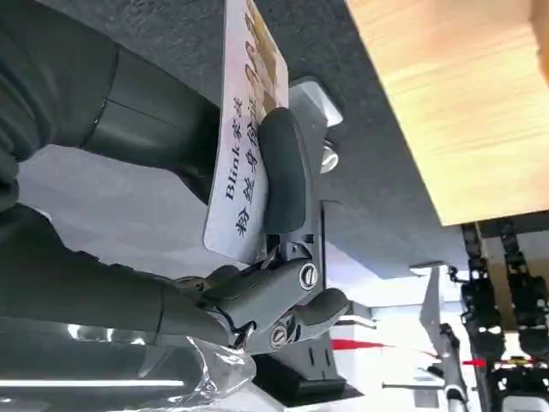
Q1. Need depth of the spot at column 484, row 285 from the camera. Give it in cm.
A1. Approximately 187.9 cm

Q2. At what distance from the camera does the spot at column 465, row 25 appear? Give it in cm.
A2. Approximately 24.8 cm

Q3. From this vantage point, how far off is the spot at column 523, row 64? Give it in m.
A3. Approximately 0.279 m

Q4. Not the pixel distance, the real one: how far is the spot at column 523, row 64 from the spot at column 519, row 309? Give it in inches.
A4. Approximately 71.5 in

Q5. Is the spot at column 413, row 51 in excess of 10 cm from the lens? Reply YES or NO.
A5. YES

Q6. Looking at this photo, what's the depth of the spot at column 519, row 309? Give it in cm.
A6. Approximately 170.9 cm

